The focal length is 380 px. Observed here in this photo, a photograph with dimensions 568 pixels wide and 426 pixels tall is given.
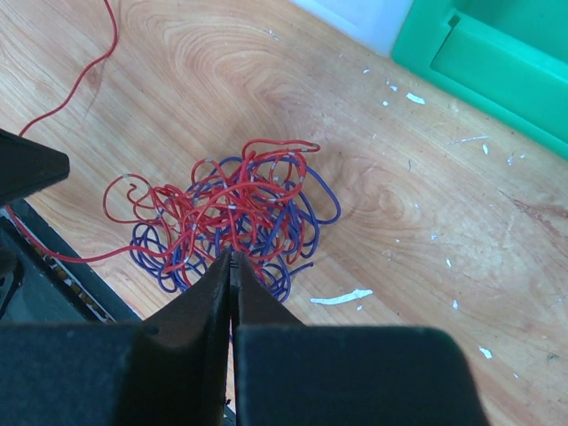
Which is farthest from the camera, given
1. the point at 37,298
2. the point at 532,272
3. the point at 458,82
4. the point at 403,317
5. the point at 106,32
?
the point at 37,298

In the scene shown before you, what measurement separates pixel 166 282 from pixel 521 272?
0.196 metres

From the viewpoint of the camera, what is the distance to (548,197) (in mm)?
173

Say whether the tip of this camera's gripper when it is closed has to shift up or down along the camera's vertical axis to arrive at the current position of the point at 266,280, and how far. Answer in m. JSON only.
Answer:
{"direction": "down", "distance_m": 0.020}

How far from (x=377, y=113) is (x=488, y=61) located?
0.195ft

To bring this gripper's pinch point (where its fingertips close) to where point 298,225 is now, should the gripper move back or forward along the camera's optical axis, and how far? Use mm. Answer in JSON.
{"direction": "forward", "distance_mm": 56}

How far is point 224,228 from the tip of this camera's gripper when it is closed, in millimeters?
70

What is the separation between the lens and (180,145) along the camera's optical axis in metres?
0.226

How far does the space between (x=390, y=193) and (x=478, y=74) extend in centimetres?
6.9

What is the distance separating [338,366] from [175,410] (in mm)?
30

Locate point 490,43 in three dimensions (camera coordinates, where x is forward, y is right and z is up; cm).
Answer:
(13.0, 6.7, 5.5)

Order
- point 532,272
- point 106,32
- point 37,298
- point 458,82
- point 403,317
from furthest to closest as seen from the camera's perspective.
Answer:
point 37,298 → point 106,32 → point 403,317 → point 532,272 → point 458,82

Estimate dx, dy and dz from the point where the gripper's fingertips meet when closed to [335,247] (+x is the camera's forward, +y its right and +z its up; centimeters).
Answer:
(5.8, 4.7, 0.1)

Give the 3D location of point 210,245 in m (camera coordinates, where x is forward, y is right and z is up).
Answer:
(0.226, -0.044, -0.019)

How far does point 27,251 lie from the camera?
29.0 cm

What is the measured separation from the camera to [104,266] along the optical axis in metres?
0.261

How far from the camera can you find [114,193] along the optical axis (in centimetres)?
24.8

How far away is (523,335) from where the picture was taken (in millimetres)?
185

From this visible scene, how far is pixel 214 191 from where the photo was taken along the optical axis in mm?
212

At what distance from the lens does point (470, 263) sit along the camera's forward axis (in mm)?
187

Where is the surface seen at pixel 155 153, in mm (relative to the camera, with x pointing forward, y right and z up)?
(232, -80, 37)

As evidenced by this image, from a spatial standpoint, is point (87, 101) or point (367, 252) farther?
point (87, 101)

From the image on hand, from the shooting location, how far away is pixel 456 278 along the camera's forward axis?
190 mm

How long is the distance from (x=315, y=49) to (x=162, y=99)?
0.313 feet

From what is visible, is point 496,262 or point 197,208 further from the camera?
point 197,208

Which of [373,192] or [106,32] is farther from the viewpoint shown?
[106,32]
